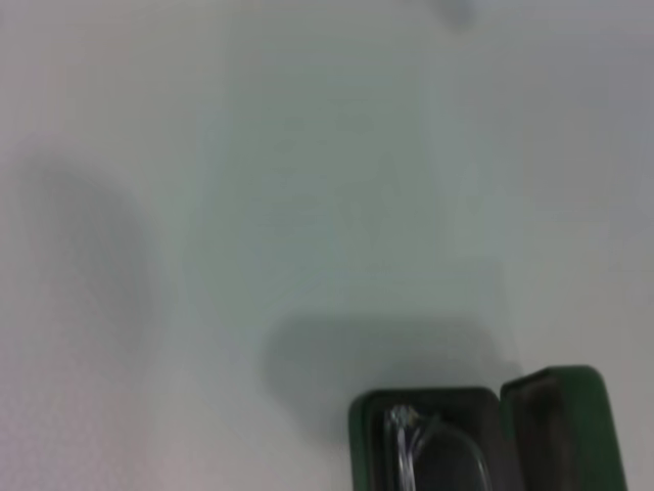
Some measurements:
(1) I need the actual distance from the case at [371, 429] to the spot at pixel [259, 364], not the on-screen one.
Solution: 5.5 cm
(2) Identify the one closer to the camera: the spot at pixel [128, 311] or the spot at pixel [423, 243].
Solution: the spot at pixel [128, 311]
(3) Which of these is closer to the viewer: the case at [371, 429] or the spot at pixel [563, 201]?
Solution: the case at [371, 429]
(4) Which of the spot at pixel [501, 43] or the spot at pixel [236, 450] is the shorter distance from the camera?
Solution: the spot at pixel [236, 450]
(5) How far off is the spot at pixel [597, 79] from whoever took this picture?
Solution: 39.1 cm
(6) Let me know the depth of the spot at pixel [259, 364].
Solution: 26.2 cm
(7) How much is the distance from the spot at pixel [501, 43] to the spot at pixel [597, 79]?
Solution: 7.1 cm
